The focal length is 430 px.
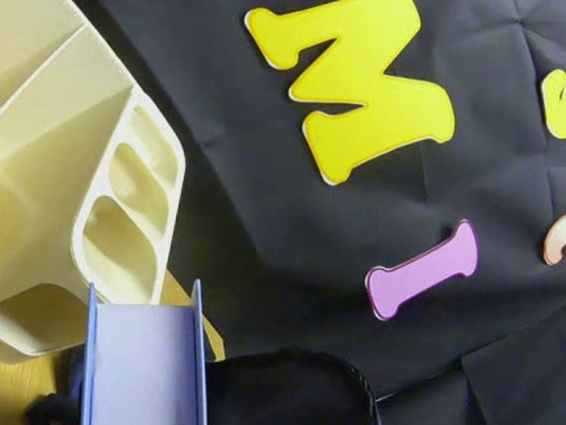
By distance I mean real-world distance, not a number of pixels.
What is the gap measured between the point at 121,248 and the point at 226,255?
0.49m

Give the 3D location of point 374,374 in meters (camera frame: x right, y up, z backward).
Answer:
(0.237, -0.405, -0.892)

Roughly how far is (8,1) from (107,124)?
0.15 metres

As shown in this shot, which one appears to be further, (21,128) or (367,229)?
(367,229)

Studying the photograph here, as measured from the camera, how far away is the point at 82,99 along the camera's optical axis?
33.8cm

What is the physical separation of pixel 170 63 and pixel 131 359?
1.708 ft

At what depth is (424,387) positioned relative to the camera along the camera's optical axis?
3.042 ft

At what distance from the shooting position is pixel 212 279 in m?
0.78

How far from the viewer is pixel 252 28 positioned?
544 millimetres

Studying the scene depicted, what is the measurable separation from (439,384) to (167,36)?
1017 millimetres

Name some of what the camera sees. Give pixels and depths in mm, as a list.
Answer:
- pale book [143, 412]: 100 mm

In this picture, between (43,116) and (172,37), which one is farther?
(172,37)

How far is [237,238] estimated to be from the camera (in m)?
0.75

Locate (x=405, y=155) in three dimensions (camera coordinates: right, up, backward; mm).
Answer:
(229, 120, -741)

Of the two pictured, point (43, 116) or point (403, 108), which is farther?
point (403, 108)

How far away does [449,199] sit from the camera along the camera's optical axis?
83.2cm

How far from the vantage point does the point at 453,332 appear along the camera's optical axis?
930 mm

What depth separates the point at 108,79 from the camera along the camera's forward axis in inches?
13.23
